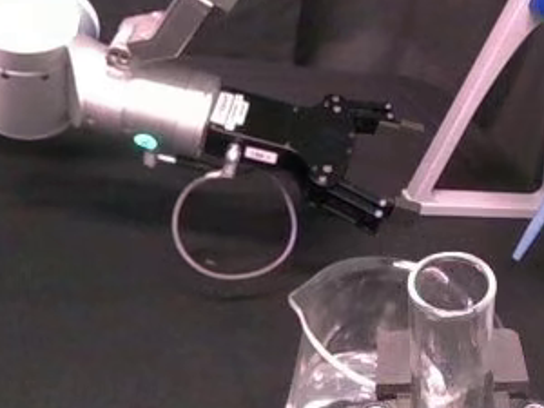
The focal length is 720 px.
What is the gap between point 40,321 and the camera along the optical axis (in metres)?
0.474

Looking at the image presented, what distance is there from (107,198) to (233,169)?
0.168 meters

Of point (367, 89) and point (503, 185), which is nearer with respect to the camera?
point (503, 185)

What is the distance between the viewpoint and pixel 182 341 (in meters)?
0.474

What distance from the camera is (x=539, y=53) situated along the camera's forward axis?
3.081ft

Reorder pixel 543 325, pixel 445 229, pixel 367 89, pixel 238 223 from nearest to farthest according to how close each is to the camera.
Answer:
pixel 543 325, pixel 238 223, pixel 445 229, pixel 367 89

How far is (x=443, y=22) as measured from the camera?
93.7cm

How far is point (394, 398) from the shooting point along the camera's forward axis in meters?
0.142

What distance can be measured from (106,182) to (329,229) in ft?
0.615

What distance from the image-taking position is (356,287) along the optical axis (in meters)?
0.360

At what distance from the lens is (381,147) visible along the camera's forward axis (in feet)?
2.517

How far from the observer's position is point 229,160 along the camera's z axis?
0.470 meters

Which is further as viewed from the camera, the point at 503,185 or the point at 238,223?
the point at 503,185

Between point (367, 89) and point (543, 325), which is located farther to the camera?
point (367, 89)

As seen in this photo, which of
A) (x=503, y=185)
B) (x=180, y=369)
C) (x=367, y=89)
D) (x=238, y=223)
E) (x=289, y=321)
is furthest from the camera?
(x=367, y=89)

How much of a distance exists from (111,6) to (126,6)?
0.054ft

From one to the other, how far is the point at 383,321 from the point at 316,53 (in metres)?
0.635

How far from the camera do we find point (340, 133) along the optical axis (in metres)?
0.493

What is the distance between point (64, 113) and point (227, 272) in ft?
0.516

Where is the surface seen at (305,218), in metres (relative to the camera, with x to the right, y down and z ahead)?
(0.029, 0.012, 0.612)

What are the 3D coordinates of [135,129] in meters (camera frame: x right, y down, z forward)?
(-0.086, -0.048, 0.475)

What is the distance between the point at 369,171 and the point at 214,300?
0.871 ft

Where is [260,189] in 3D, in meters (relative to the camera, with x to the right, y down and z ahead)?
(-0.009, -0.013, 0.642)
